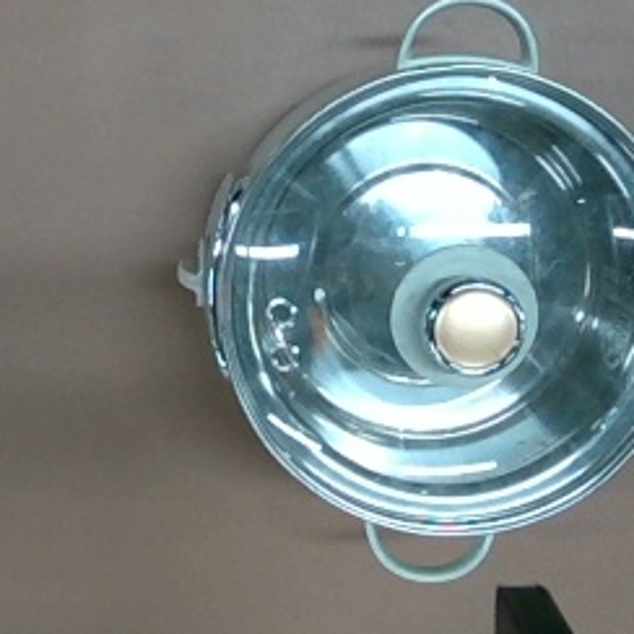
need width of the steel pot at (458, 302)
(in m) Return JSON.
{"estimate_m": 0.241}
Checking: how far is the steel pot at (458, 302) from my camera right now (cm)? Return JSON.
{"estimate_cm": 46.2}
